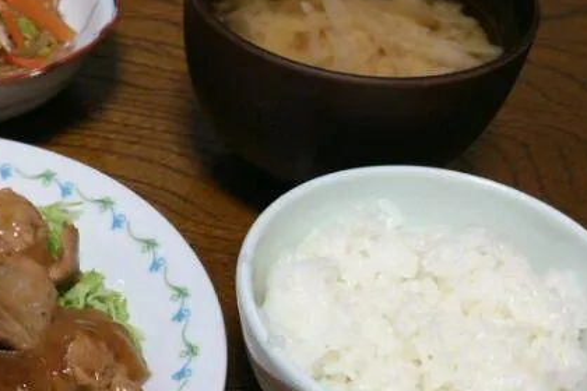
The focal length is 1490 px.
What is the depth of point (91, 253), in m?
0.528
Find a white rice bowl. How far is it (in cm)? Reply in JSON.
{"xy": [432, 327], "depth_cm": 46.3}
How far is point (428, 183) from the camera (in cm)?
49.9
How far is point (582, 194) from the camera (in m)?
0.587
